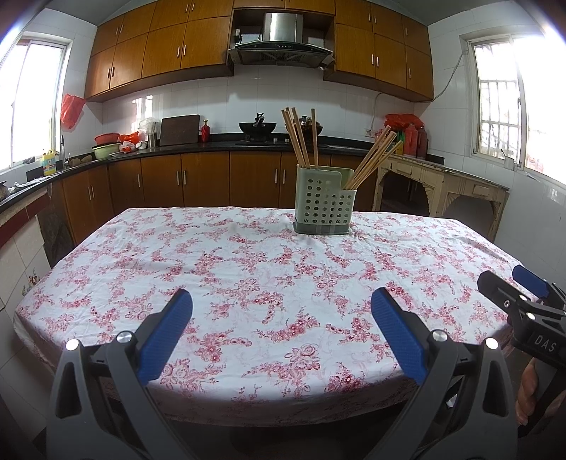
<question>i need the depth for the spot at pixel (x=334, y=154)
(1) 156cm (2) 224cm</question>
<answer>(1)</answer>
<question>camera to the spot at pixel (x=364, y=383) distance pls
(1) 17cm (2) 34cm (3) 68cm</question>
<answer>(1)</answer>
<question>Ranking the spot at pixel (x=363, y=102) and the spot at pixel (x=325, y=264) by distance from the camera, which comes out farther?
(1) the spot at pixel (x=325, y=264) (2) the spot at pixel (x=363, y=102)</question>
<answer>(2)</answer>
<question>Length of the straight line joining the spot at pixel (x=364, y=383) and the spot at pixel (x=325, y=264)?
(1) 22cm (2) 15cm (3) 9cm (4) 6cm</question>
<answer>(1)</answer>
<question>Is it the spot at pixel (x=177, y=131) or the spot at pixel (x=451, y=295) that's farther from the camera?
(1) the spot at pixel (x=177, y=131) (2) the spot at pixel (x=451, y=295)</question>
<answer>(1)</answer>
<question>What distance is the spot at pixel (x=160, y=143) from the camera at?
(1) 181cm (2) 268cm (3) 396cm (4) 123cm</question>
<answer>(1)</answer>
